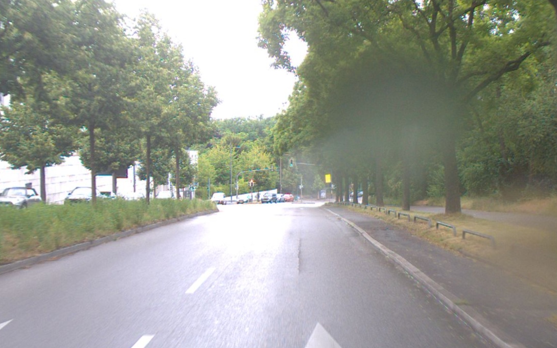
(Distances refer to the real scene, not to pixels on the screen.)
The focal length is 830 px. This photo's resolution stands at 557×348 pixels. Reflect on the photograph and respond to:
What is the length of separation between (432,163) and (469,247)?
44121 mm

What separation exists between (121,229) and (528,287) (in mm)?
13842

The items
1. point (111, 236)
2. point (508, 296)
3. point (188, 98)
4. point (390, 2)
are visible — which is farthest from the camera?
point (188, 98)

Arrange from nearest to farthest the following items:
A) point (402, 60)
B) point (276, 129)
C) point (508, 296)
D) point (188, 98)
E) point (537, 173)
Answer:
1. point (508, 296)
2. point (402, 60)
3. point (188, 98)
4. point (537, 173)
5. point (276, 129)

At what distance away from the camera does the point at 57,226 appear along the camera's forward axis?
1964 centimetres

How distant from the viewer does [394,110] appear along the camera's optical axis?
24.5 metres

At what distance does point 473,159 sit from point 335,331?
39547 millimetres

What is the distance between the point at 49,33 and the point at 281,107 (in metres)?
45.6

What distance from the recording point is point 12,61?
18.6 metres

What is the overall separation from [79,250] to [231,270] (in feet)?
17.3

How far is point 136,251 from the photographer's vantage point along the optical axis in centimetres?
1741

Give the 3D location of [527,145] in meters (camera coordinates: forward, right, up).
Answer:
(32.01, 9.75, 1.04)

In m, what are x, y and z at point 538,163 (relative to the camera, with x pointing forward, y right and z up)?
(35.29, 11.25, 0.42)

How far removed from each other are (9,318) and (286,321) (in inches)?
119

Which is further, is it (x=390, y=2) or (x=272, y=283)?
(x=390, y=2)

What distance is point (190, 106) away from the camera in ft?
110

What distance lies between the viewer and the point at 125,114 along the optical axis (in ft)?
85.3

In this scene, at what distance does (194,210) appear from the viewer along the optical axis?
124 ft

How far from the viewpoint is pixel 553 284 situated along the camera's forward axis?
34.6ft

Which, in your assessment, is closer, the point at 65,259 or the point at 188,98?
the point at 65,259

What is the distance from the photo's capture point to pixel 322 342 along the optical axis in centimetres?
758

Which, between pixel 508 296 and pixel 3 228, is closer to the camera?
pixel 508 296

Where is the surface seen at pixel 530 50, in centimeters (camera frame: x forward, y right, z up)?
(2333, 719, 336)
